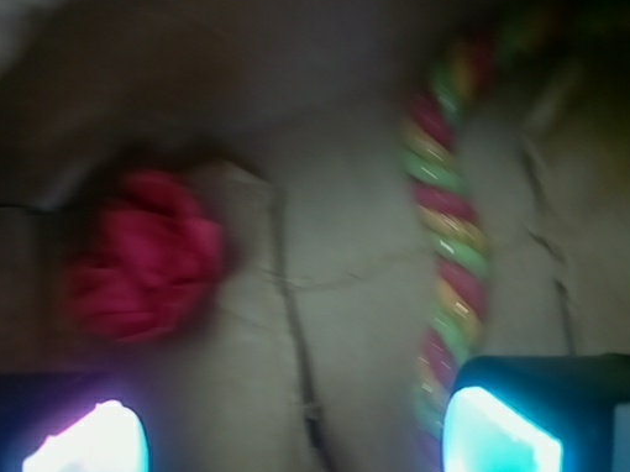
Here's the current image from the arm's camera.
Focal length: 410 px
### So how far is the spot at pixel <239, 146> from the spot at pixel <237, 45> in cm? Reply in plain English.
Just about 4.3 centimeters.

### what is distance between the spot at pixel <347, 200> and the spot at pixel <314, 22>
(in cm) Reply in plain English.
That's roughly 6.4 centimeters.

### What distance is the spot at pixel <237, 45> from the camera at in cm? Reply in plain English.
Estimated at 13.4 centimeters.

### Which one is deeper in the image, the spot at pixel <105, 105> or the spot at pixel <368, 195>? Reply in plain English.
The spot at pixel <368, 195>, by depth.

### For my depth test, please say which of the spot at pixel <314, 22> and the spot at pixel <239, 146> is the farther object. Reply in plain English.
It's the spot at pixel <239, 146>.

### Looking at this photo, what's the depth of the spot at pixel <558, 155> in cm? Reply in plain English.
That's 15.3 centimeters.

